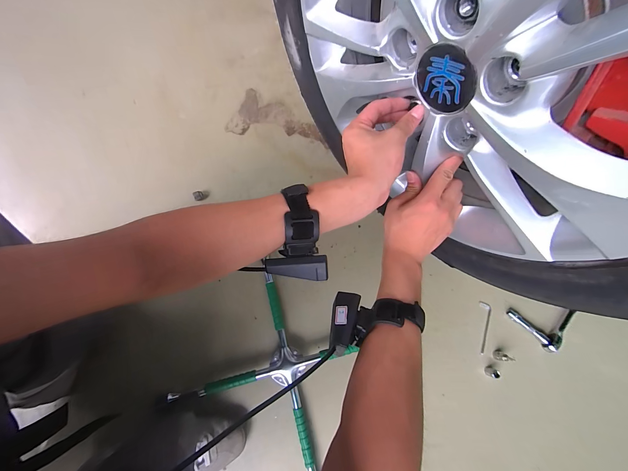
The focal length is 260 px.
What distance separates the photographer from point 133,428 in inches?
18.50

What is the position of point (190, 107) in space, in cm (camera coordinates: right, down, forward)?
(-32.2, -33.5, 69.2)

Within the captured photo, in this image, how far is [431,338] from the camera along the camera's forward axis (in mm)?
588

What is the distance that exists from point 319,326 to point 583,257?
0.430 m

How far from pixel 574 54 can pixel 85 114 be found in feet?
6.419

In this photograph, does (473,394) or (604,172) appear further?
(473,394)

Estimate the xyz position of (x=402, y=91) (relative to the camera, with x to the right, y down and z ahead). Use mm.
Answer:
(103, -166, 306)

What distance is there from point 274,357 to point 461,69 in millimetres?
526

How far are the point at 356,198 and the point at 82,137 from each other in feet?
5.937

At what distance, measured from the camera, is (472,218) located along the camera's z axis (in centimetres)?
36.7

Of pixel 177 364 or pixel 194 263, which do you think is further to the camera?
pixel 177 364

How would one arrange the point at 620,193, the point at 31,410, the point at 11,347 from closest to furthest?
the point at 620,193
the point at 11,347
the point at 31,410

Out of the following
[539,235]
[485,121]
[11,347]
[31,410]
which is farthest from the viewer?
[31,410]

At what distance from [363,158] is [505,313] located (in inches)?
21.12

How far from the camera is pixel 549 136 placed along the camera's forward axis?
219 millimetres

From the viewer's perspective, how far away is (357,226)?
24.43 inches

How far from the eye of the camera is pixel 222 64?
73.0cm

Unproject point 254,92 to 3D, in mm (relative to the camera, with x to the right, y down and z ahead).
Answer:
(-159, -383, 709)

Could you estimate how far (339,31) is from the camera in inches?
12.54

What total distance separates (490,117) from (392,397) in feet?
0.877

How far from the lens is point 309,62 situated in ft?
1.325

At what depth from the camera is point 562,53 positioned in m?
0.171

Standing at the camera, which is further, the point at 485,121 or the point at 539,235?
the point at 539,235
